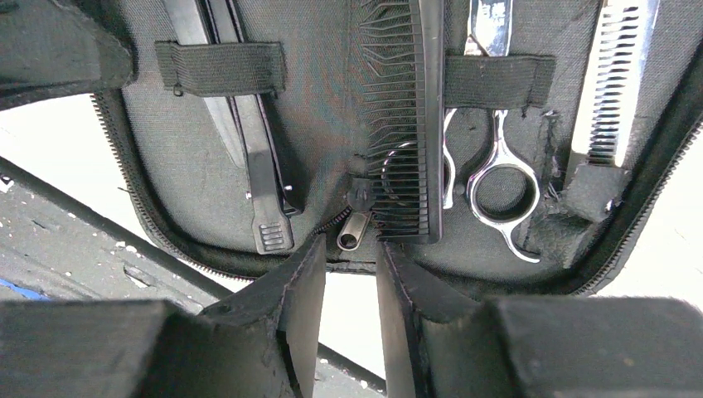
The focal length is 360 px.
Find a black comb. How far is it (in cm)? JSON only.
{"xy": [401, 36], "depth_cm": 10.9}
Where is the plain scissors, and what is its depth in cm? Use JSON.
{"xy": [489, 25], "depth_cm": 10.5}
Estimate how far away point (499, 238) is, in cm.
13.6
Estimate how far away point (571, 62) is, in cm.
10.7
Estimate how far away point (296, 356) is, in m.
0.091
